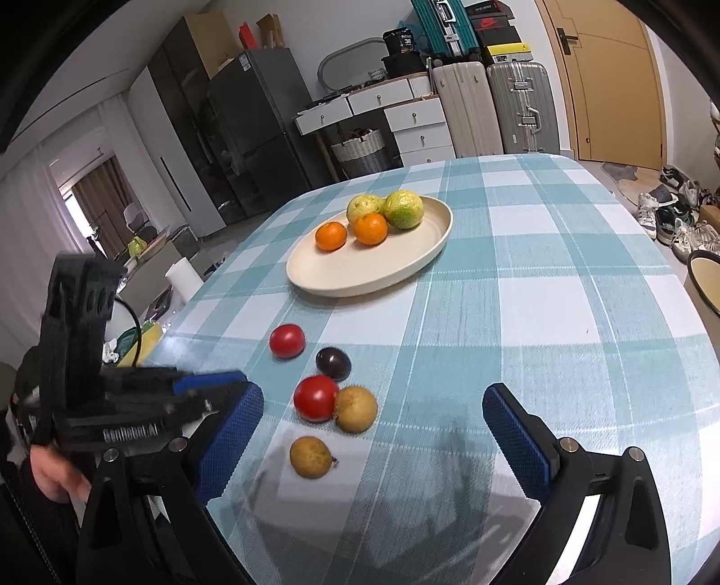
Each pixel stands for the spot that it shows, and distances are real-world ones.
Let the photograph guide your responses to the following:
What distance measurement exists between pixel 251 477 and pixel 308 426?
6.0 cm

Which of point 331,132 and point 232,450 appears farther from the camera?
point 331,132

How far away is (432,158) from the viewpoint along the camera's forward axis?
1.494 m

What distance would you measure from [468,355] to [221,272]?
1.543ft

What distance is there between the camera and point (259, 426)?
190mm

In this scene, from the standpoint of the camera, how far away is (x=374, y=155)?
5.282 ft

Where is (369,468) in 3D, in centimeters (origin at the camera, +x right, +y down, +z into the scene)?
(-0.2, 9.3, 14.5)

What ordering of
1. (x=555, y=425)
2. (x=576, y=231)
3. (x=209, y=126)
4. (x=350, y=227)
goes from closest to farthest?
1. (x=555, y=425)
2. (x=576, y=231)
3. (x=350, y=227)
4. (x=209, y=126)

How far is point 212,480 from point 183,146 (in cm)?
314.6

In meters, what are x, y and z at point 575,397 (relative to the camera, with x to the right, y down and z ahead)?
(0.122, 0.052, 0.128)

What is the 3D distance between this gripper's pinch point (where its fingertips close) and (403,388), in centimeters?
5.5

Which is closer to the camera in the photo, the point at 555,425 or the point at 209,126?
the point at 555,425

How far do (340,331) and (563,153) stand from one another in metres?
2.204

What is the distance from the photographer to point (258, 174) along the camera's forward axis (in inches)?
76.27

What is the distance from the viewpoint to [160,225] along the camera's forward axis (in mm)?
2438

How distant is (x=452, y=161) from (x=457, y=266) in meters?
0.386

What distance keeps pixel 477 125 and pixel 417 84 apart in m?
0.422

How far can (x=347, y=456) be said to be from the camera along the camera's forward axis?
15.4 centimetres

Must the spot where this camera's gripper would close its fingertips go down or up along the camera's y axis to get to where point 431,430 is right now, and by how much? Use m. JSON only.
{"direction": "down", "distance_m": 0.034}

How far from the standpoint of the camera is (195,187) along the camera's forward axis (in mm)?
2299

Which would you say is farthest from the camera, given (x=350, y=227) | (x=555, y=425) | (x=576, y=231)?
(x=350, y=227)

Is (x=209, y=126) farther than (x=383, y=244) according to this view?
Yes

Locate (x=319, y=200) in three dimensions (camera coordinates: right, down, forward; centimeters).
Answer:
(-12.1, -24.9, 57.8)

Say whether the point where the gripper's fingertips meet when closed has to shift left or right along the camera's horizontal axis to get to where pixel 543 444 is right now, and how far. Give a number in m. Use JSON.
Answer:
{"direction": "right", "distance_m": 0.051}

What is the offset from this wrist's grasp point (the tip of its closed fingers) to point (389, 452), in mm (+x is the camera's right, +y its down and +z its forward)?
(9, 47, 20)

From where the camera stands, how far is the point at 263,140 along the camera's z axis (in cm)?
166.4

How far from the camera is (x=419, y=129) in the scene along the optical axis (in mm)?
1377
